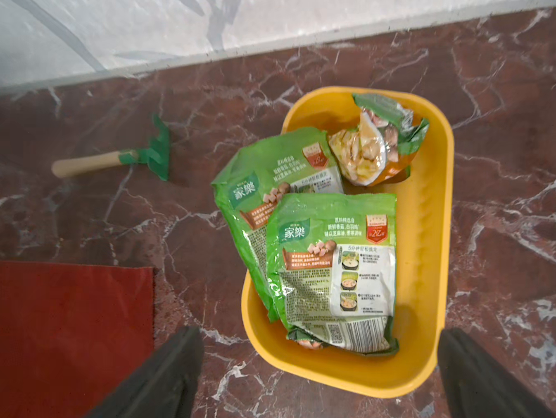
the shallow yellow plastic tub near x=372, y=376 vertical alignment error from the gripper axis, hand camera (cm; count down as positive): 14.2
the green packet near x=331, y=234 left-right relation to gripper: right
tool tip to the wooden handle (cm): 41.8
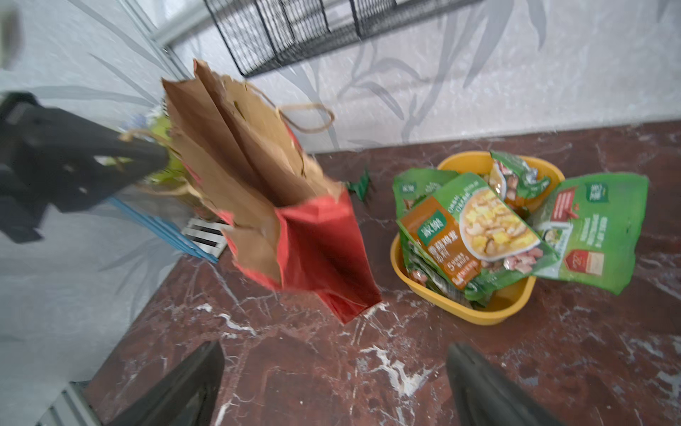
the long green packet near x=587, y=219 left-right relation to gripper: right
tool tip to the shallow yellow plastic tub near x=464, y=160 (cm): 40.7
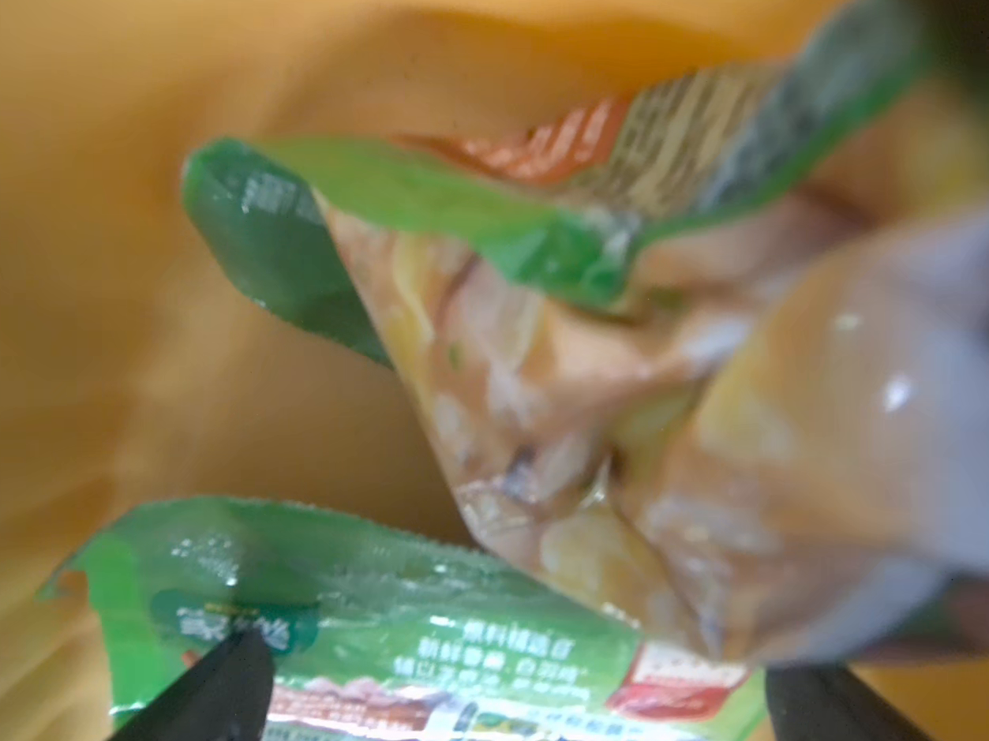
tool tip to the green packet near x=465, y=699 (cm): 1.7
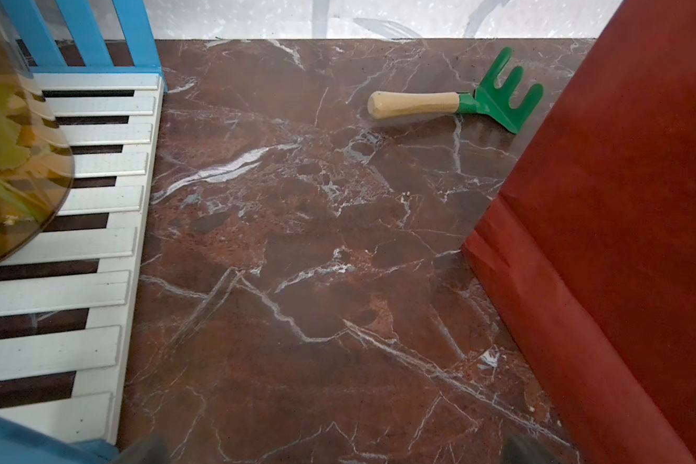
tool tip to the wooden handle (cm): 27.7
